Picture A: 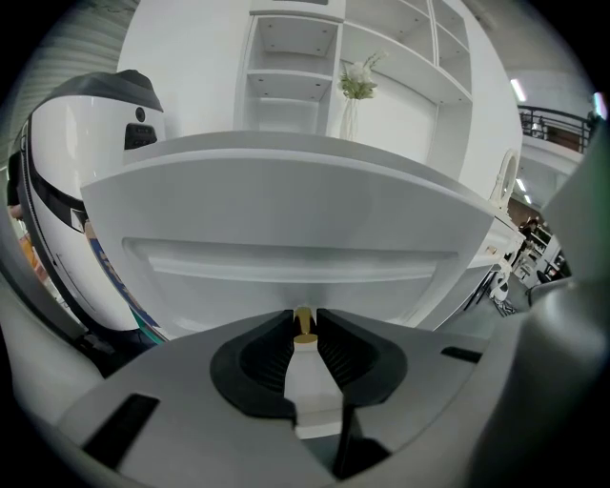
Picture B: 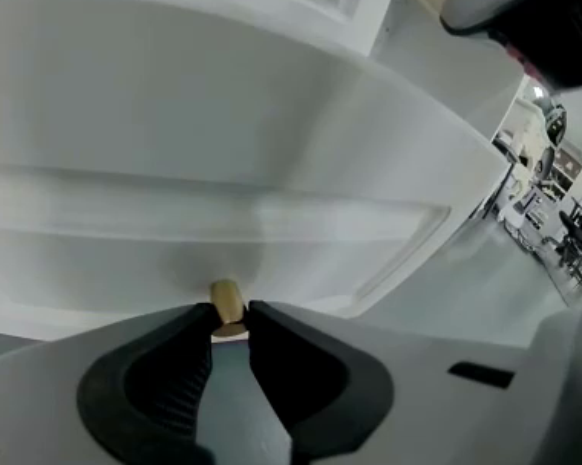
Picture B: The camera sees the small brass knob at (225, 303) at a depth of 108 millimetres.
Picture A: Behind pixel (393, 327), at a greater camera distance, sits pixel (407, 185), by 58 millimetres.
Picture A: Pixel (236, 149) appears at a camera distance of 98 millimetres.
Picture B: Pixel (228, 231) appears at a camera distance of 95 millimetres.
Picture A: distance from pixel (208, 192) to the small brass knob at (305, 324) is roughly 135 millimetres
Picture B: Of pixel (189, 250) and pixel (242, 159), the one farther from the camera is pixel (189, 250).
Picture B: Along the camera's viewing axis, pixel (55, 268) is 73 millimetres out.
